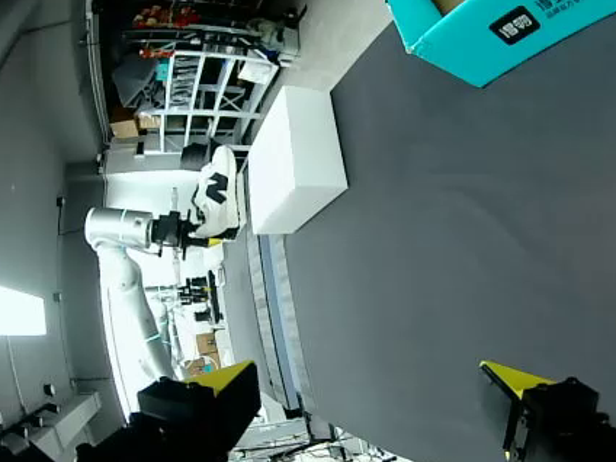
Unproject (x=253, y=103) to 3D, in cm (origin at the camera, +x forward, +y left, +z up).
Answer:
(406.3, 83.5, 180.2)

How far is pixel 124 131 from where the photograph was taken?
4.118 metres

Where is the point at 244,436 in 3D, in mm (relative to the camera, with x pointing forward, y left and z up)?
(1850, 543, -1474)

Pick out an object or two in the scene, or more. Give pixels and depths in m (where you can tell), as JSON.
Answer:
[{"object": "white box", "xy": [297, 160], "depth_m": 0.687}, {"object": "teal shoebox", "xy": [536, 0]}]

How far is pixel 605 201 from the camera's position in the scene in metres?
0.225

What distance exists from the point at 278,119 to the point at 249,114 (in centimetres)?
378.6

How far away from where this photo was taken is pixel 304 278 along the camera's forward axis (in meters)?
0.987

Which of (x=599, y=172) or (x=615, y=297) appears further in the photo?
(x=599, y=172)

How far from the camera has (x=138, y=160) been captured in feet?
14.961

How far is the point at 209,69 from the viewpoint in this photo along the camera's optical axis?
12.341ft

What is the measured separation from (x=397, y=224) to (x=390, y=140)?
0.176 meters

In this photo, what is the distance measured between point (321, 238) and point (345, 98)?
393mm

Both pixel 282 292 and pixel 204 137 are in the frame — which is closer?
pixel 282 292

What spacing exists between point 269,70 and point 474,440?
388.5 centimetres

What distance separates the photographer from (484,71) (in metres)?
0.344

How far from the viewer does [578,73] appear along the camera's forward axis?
234 millimetres

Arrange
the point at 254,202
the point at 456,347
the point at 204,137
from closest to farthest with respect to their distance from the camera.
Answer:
the point at 456,347 → the point at 254,202 → the point at 204,137

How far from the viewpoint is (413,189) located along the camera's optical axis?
53.4 cm
